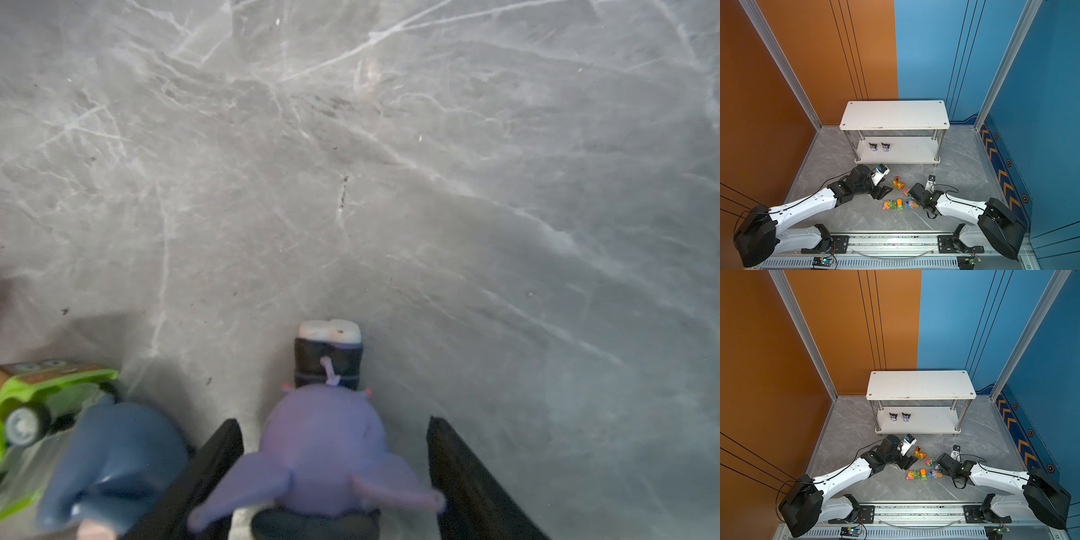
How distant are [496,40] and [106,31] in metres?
0.167

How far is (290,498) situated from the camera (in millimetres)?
73

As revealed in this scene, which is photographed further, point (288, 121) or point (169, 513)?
point (288, 121)

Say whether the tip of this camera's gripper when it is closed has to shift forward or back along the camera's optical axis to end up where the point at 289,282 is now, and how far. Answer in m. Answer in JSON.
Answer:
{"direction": "forward", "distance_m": 0.018}

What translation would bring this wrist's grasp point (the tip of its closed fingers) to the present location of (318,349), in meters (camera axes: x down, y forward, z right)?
(-0.025, 0.002, -0.006)

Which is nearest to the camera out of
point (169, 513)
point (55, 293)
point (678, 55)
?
point (169, 513)

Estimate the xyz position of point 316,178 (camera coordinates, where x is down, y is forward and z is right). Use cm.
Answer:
(-3.4, 11.9, -1.8)

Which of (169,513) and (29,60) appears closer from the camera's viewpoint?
(169,513)

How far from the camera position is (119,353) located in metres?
0.108

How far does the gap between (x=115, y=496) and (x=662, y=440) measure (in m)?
0.177

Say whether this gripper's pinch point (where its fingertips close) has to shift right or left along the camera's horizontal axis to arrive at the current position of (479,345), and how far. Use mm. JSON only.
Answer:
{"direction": "right", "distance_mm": 51}

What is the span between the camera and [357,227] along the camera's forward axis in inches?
4.63

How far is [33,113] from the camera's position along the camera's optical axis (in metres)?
0.116

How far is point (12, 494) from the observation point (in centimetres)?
8.4

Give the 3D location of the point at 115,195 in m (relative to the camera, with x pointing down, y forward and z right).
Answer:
(-0.028, 0.115, -0.100)

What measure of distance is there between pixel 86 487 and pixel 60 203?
3.94 inches

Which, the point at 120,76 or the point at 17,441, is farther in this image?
the point at 120,76

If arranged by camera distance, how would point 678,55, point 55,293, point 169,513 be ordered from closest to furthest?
point 169,513 < point 55,293 < point 678,55

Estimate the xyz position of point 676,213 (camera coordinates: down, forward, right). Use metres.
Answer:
(-0.020, 0.123, 0.118)

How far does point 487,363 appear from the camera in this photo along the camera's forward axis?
0.376 feet

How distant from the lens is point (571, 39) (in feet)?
0.424

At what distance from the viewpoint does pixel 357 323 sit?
0.114 m

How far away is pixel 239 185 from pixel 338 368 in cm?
7.7

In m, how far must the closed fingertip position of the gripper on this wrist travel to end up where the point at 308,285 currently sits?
0.049

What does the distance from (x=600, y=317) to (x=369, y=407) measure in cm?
9.1

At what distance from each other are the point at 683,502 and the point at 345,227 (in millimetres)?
144

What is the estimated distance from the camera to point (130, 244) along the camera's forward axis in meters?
0.113
